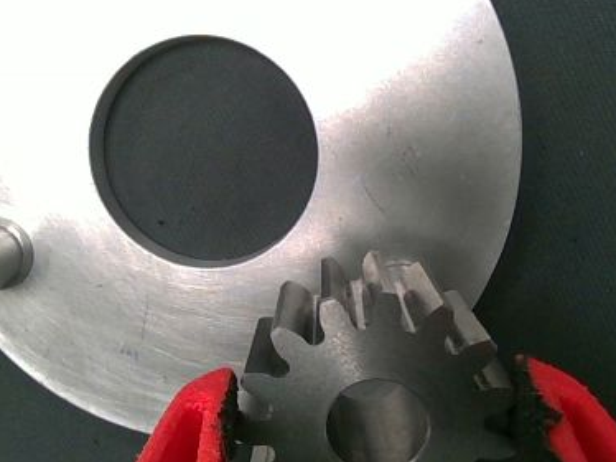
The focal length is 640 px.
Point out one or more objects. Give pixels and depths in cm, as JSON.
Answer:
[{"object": "disc", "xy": [18, 76], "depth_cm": 13.6}]

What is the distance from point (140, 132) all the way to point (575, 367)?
114mm

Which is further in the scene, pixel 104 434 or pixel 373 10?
pixel 104 434

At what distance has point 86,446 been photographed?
157 millimetres

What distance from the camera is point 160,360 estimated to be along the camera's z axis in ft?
0.475

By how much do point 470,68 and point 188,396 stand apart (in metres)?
0.086

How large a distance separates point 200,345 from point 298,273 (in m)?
0.028

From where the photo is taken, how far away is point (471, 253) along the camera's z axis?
136 mm

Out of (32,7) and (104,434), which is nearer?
(32,7)

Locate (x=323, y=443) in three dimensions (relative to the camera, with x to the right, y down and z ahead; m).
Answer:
(0.002, 0.030, 0.089)

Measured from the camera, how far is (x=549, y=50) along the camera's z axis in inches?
5.29

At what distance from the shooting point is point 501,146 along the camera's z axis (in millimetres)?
132

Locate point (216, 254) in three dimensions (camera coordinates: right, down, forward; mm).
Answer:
(-21, 6, 147)

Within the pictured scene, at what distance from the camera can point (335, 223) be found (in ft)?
0.450

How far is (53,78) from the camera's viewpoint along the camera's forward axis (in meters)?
0.136

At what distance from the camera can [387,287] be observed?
91 mm

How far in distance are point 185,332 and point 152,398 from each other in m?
0.018
